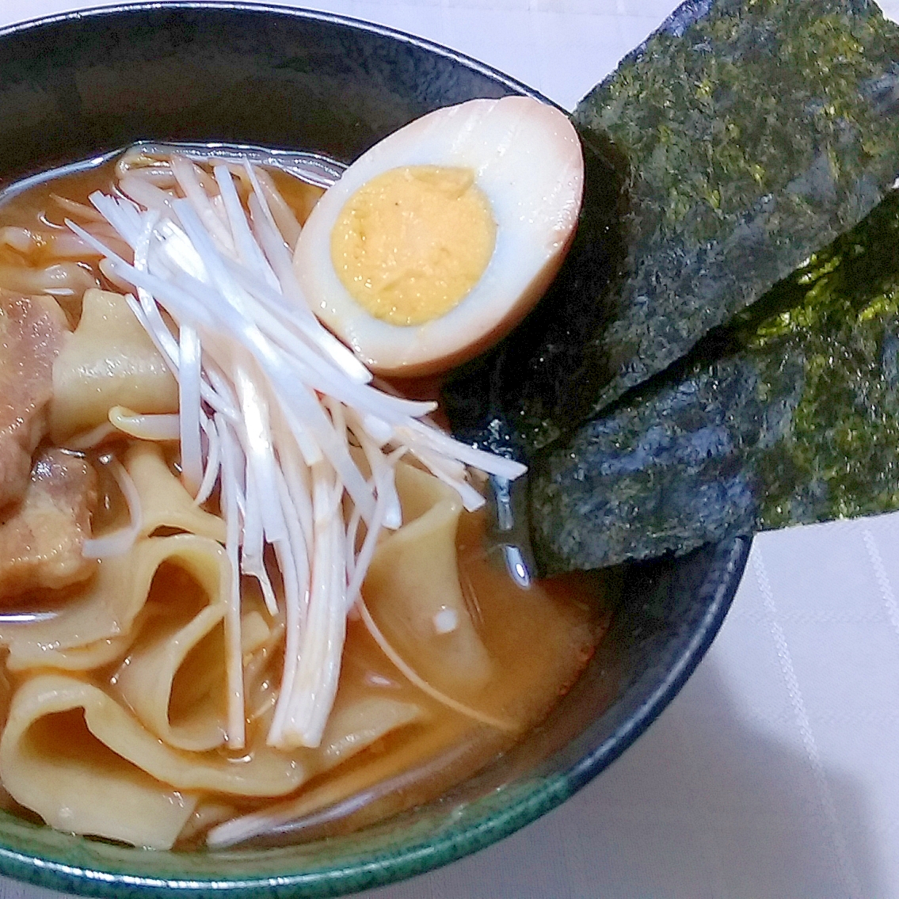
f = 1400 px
How wide is the soft boiled egg half where the fingers would close on it in cm? Roughly is fine.
4 cm
What's the distance from my viewpoint to the soft boiled egg half in cm? Roughly is fine.
25 cm
